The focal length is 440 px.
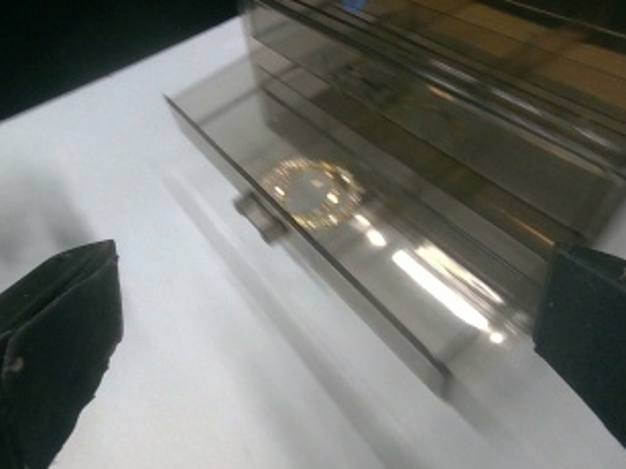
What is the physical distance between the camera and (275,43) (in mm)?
264

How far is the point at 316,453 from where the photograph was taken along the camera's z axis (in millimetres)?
193

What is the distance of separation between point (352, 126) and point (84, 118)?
0.263 metres

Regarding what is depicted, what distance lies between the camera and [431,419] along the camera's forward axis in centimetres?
19.8

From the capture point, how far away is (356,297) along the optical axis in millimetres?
179

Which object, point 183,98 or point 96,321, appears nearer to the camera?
point 96,321

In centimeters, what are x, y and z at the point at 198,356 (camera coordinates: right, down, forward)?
(-6.0, 6.3, 22.6)

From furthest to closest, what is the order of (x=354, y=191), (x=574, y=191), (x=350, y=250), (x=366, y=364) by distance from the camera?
(x=354, y=191) → (x=350, y=250) → (x=366, y=364) → (x=574, y=191)

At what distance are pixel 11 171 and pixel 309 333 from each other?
11.29 inches

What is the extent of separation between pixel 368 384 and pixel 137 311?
0.134 meters

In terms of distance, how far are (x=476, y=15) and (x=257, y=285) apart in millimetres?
212

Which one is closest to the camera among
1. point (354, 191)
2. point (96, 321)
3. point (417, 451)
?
point (96, 321)

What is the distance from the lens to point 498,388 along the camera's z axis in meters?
0.204

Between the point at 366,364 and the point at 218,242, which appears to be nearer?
the point at 366,364

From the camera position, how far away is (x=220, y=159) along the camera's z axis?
24.1 centimetres

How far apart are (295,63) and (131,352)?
0.187 metres

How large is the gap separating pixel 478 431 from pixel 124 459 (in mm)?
158

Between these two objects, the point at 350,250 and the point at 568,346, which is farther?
the point at 350,250

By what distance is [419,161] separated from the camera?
0.722 ft

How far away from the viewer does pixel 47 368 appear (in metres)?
0.063

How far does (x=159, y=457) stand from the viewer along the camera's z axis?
7.72 inches

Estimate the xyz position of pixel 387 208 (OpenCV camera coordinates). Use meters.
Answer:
(0.044, -0.016, 0.271)

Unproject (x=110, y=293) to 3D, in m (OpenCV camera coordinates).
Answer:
(-0.038, 0.011, 0.081)
